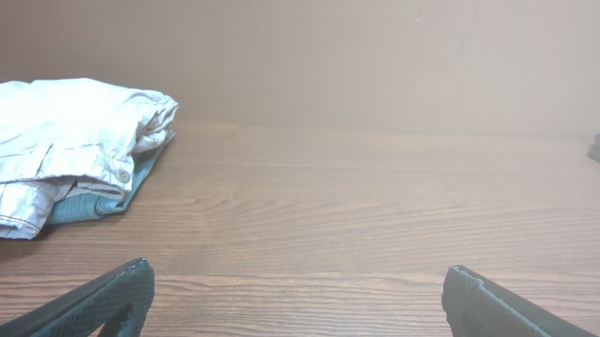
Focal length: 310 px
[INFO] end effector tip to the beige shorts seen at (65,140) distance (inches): 14
